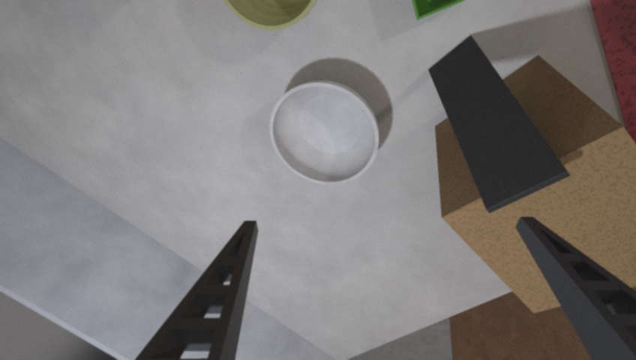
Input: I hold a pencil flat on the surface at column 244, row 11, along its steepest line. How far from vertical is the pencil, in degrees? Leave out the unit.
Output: 9
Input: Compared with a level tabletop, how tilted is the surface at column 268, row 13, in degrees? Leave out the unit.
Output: 60
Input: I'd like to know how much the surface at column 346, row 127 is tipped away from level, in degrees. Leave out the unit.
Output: 0
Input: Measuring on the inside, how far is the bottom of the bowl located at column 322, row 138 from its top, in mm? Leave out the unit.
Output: 30
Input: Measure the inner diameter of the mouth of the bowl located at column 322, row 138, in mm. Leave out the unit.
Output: 100
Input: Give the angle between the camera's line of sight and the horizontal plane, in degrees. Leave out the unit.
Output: 53
